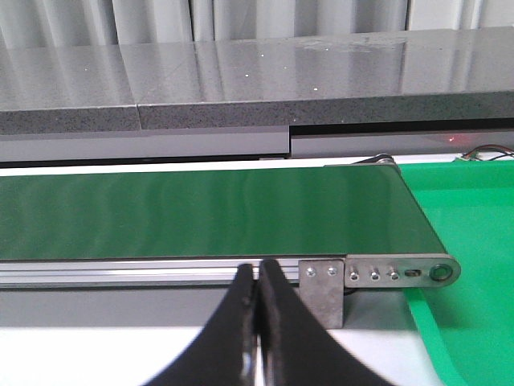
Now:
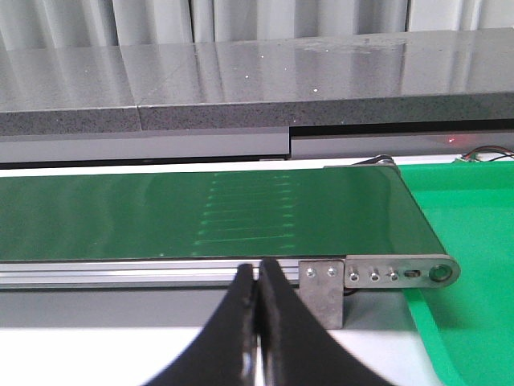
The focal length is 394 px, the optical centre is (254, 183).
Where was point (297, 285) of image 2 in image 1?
[297, 285]
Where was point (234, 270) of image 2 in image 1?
[235, 270]
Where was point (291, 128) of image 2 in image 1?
[291, 127]
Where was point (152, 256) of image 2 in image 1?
[153, 255]
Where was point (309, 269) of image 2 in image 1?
[309, 269]
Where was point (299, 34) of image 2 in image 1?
[299, 33]
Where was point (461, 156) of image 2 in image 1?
[461, 155]
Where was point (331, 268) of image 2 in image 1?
[331, 268]
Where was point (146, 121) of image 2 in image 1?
[146, 120]
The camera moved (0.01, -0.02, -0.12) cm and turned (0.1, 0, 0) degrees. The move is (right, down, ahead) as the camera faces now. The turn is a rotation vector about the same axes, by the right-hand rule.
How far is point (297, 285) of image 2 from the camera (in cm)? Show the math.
Same point in image 1: (297, 285)
Lens distortion: small
Corrected for the turn = (297, 285) rotated by (-0.1, 0, 0) degrees = (297, 286)
Shift in y = 286 - 285 = 1 px, too small to triangulate
Depth ~ 31.4 cm
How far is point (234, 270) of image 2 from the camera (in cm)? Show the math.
Same point in image 1: (235, 270)
Lens distortion: small
Corrected for the turn = (235, 270) rotated by (-0.1, 0, 0) degrees = (235, 271)
Shift in x = 235 - 234 = 1 px, too small to triangulate
Depth ~ 30.4 cm
